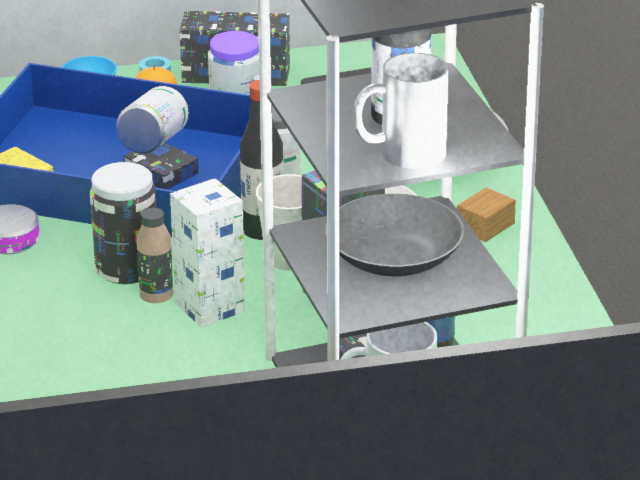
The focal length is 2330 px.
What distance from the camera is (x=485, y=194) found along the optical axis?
3.305 m

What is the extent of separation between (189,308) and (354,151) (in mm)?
500

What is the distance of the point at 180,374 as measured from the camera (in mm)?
3008

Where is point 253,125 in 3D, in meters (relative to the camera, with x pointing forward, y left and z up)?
(3.205, 0.091, 0.157)

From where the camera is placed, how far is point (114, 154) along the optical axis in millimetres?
3484

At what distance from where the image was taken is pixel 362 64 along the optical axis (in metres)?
3.731

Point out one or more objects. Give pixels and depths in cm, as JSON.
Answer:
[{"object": "can", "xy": [152, 119], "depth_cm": 337.2}, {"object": "jar", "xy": [119, 218], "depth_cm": 312.6}]

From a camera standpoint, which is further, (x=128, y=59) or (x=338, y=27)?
(x=128, y=59)

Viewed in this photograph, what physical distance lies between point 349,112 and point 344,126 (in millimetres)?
35

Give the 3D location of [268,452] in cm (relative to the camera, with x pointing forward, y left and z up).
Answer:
(266.8, 5.9, -24.3)

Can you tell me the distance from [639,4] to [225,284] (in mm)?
2579

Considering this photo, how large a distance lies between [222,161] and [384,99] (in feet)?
2.777

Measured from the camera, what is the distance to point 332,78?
8.331ft

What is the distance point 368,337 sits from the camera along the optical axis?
9.476 feet

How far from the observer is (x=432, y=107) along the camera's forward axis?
2631 mm

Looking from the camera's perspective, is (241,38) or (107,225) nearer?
(107,225)

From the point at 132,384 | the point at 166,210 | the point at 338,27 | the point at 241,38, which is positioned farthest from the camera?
the point at 241,38

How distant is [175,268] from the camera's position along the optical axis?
3110 millimetres
